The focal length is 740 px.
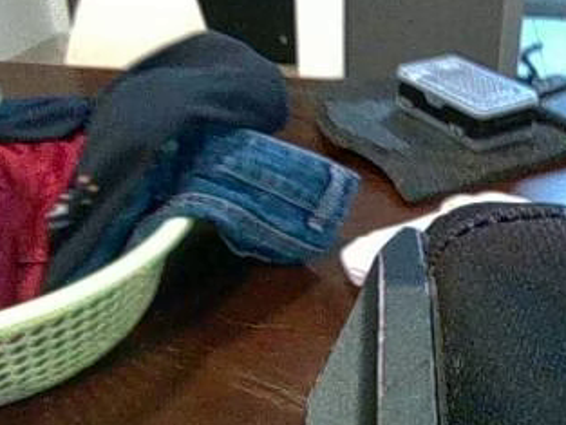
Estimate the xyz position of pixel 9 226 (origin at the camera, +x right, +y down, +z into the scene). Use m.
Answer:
(-0.165, 0.008, 0.482)

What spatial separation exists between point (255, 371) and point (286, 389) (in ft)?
0.095

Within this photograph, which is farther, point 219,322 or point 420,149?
point 420,149

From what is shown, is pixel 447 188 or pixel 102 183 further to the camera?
pixel 447 188

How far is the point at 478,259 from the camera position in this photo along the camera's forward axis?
0.102m

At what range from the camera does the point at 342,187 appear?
580 mm

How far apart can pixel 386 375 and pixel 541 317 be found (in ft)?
0.072

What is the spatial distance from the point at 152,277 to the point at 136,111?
0.110 meters

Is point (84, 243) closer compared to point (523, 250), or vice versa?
point (523, 250)

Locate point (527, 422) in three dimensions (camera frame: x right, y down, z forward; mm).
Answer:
(24, 21, 73)

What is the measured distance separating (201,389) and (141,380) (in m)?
0.040

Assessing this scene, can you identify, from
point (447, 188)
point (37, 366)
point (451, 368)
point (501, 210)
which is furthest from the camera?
point (447, 188)

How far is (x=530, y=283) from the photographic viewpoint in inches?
3.73

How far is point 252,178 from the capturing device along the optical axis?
544 mm

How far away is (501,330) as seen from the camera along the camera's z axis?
0.282ft

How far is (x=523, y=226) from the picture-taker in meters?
0.108

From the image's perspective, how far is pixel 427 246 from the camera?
0.111 m

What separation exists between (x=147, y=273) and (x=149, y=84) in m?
0.131

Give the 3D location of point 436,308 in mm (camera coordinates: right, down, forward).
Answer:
(19, 12, 93)

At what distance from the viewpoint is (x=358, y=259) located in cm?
58.0

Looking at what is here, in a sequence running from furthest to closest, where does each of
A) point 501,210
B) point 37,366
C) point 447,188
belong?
point 447,188 → point 37,366 → point 501,210

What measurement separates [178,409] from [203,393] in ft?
0.062

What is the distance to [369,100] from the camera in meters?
0.872
